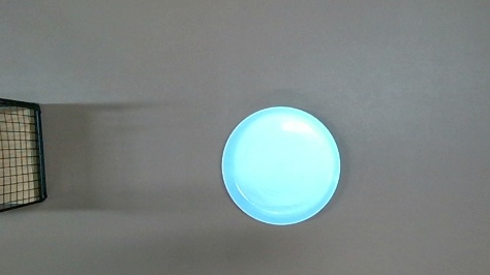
Please work out how wide the pale blue plate is.
18 cm
